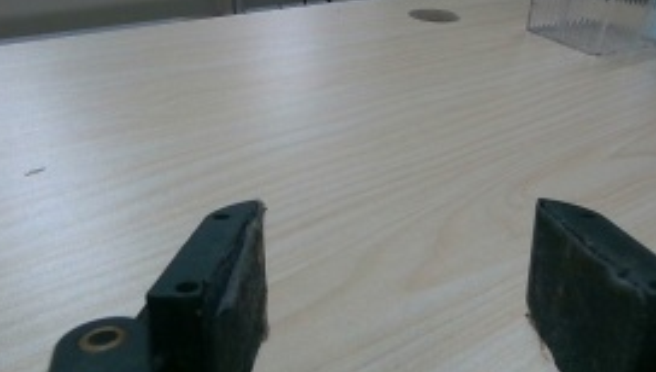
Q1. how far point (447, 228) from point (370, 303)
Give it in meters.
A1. 0.056 m

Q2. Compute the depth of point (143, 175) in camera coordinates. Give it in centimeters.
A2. 24.6 cm

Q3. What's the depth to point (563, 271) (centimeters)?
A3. 8.6 cm

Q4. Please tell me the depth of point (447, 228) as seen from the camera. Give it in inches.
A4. 8.5 in

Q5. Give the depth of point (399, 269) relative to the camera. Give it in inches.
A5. 7.7 in

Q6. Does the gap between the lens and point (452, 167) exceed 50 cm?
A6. no

